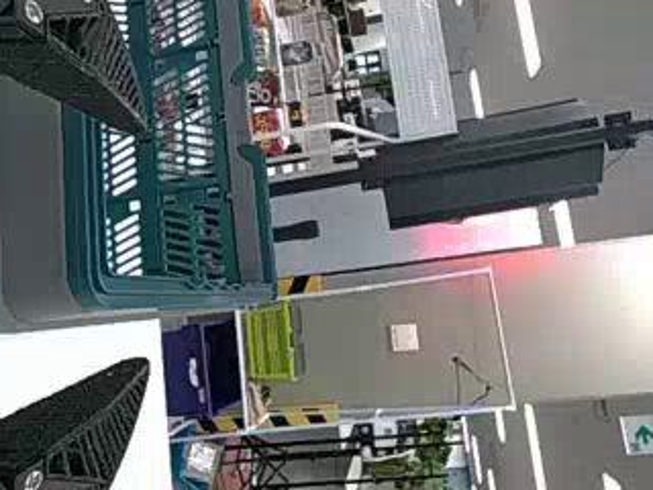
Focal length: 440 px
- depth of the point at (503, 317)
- Roughly 2.04 m
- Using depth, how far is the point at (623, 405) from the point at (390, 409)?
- Roughly 1.73 m
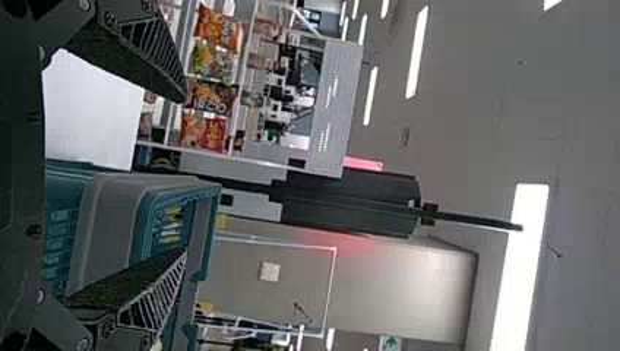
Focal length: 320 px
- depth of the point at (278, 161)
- Roughly 2.29 m
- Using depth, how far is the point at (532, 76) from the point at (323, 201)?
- Roughly 1.95 m
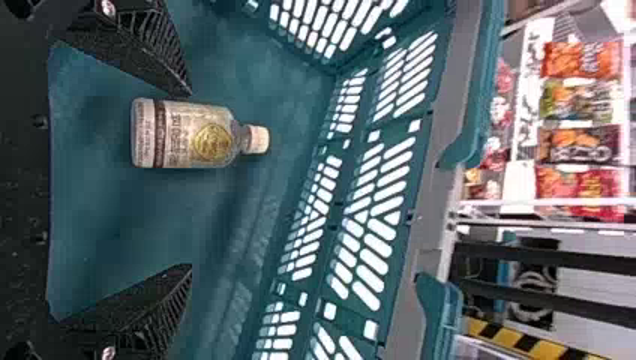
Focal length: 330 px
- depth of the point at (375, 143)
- Roughly 0.32 m
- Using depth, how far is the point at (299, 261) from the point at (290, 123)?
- Roughly 0.18 m
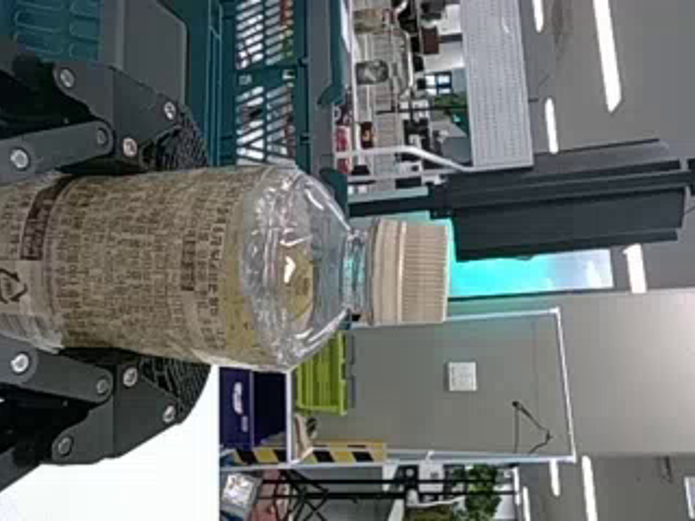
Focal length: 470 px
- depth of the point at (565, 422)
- Roughly 1.94 m
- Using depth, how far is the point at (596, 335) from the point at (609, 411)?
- Roughly 0.32 m
